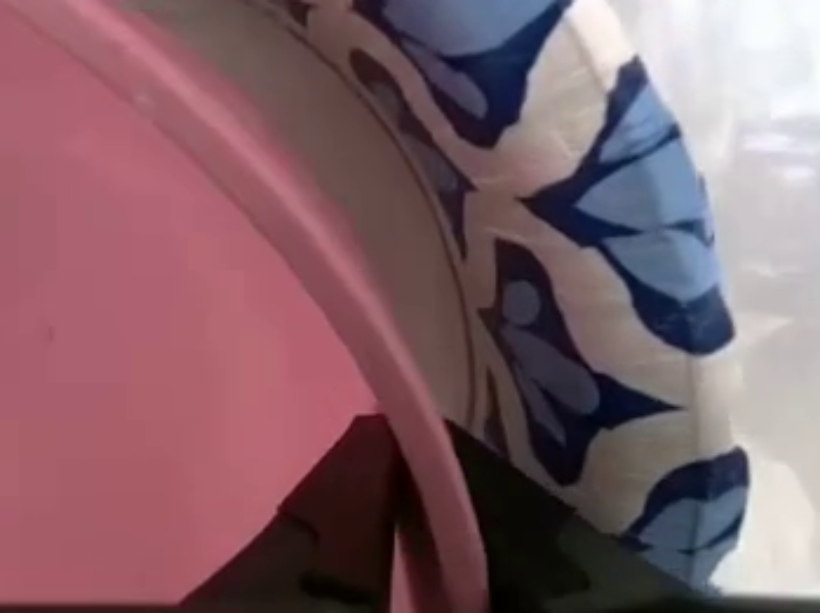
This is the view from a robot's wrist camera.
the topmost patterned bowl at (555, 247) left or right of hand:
right
